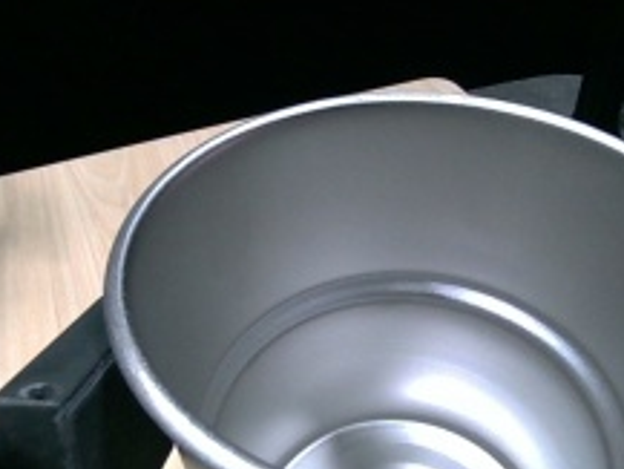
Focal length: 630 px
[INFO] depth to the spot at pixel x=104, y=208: 522mm
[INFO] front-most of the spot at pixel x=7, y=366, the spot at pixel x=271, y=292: The spot at pixel x=271, y=292
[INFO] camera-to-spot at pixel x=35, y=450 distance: 66mm
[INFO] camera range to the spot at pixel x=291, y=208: 114mm
